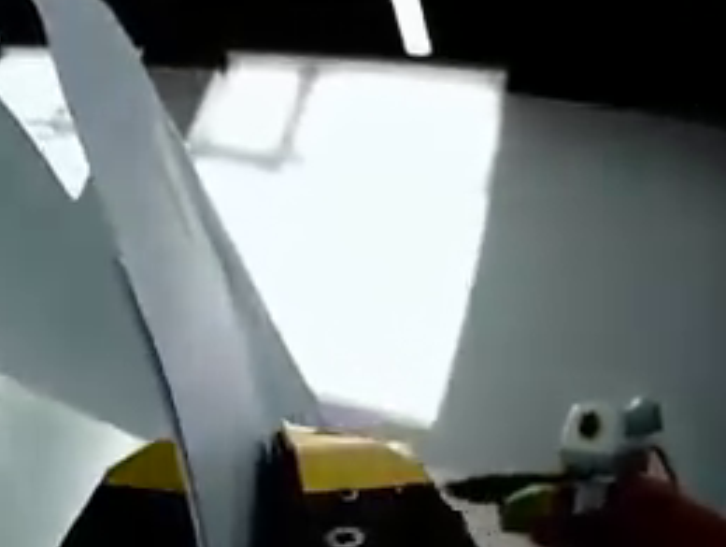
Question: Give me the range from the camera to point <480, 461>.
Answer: Point <480, 461> sits about 88.5 inches away.

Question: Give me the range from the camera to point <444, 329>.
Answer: Point <444, 329> sits about 98.1 inches away.

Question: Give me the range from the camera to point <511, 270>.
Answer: Point <511, 270> sits about 99.1 inches away.

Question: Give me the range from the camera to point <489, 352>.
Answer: Point <489, 352> sits about 95.0 inches away.

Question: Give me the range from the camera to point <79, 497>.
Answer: Point <79, 497> sits about 14.6 inches away.

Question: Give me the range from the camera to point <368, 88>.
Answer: Point <368, 88> sits about 121.0 inches away.

